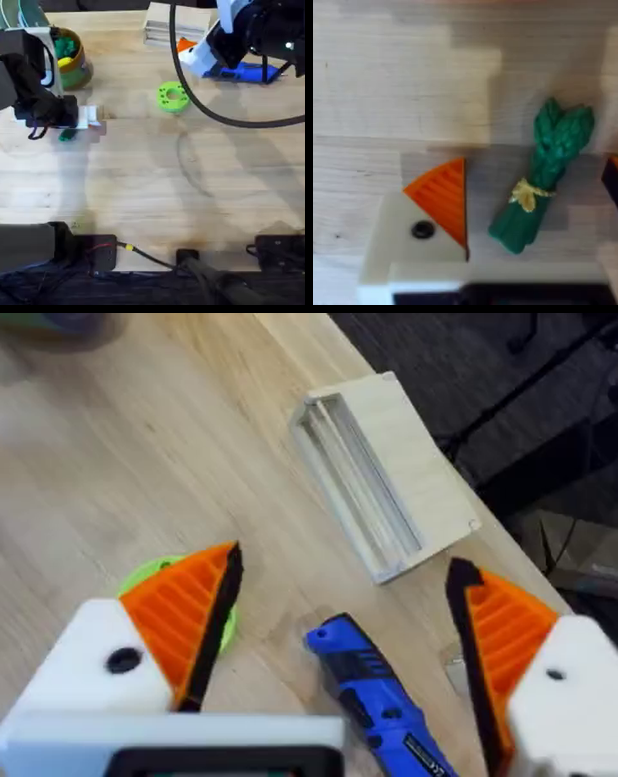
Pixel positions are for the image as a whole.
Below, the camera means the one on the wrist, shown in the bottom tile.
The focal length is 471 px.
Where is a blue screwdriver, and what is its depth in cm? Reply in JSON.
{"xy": [376, 698], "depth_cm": 36.9}
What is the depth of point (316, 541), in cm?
44.0
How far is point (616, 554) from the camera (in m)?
1.888
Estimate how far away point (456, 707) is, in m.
0.442
